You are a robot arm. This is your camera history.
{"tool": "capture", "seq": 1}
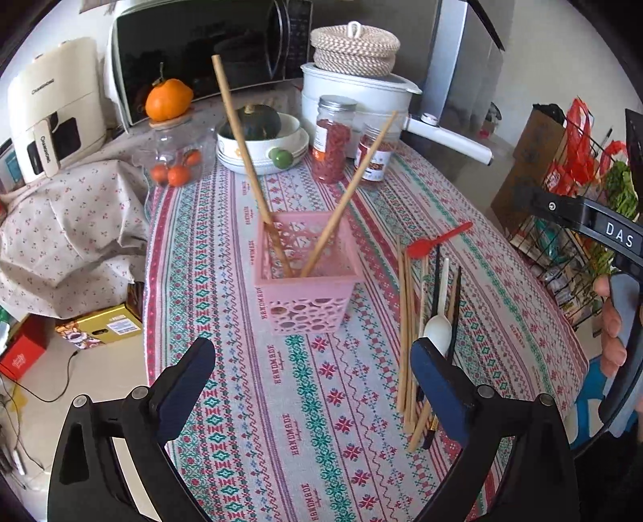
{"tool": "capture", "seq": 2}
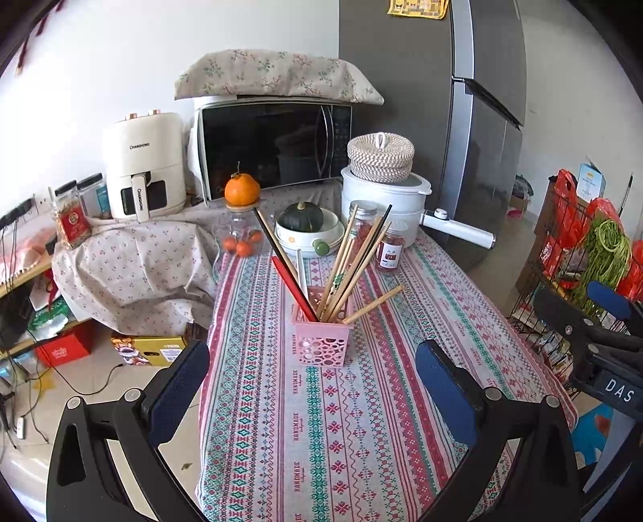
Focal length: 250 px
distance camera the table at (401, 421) About 0.273 meters from the camera.
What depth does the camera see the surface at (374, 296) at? Approximately 0.492 meters.
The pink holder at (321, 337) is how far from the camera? Depth: 0.312 meters.
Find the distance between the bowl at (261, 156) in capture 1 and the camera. 0.359 meters or so.
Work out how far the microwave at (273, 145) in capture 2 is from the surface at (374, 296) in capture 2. That's roughly 0.465 meters.
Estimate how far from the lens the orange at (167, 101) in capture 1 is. Looks like 0.260 meters.
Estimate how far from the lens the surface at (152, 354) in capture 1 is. That's 0.213 meters.
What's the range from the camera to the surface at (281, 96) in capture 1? Its depth is about 0.544 meters.
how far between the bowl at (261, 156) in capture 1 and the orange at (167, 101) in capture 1 They're about 0.187 meters apart.
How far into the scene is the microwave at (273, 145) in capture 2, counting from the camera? Roughly 0.596 meters from the viewpoint.
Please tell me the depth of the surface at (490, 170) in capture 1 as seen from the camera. The depth is 1.351 meters.
